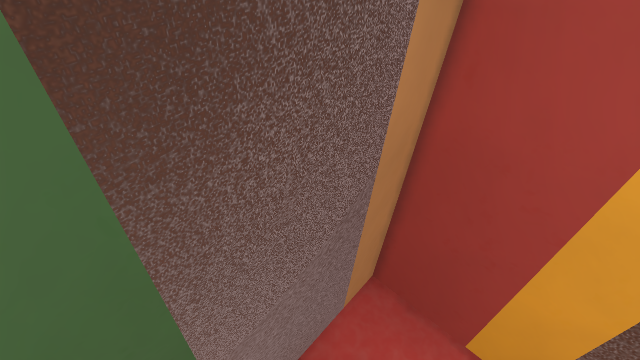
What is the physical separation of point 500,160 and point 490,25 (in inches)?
11.34

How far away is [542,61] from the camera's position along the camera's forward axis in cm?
63.0

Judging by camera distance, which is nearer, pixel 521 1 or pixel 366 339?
pixel 521 1

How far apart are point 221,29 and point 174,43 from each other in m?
0.045

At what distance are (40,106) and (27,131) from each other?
0.019 m

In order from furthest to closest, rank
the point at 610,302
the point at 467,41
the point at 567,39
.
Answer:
the point at 610,302 > the point at 467,41 > the point at 567,39

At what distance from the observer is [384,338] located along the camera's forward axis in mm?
1276

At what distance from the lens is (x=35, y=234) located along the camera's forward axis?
0.268 metres

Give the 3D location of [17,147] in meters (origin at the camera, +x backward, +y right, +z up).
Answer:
(-0.229, -0.198, 0.021)

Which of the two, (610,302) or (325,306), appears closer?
(610,302)

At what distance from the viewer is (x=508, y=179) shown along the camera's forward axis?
2.596 ft

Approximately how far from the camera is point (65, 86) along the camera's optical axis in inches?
9.13

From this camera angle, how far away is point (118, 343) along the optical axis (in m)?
0.411

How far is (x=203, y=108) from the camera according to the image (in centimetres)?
32.8

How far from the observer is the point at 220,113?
347mm

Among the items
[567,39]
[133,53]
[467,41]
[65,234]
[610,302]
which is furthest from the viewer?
[610,302]

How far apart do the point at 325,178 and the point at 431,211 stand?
0.510m

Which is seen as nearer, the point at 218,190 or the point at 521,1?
the point at 218,190

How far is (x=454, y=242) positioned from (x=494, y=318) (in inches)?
11.00

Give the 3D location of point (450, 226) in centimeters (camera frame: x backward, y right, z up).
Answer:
(-98.2, 36.6, -13.1)

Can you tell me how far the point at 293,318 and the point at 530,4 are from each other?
83.0cm

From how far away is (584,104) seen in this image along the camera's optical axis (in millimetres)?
620

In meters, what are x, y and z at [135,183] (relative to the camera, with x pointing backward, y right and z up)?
(-0.313, -0.165, -0.003)
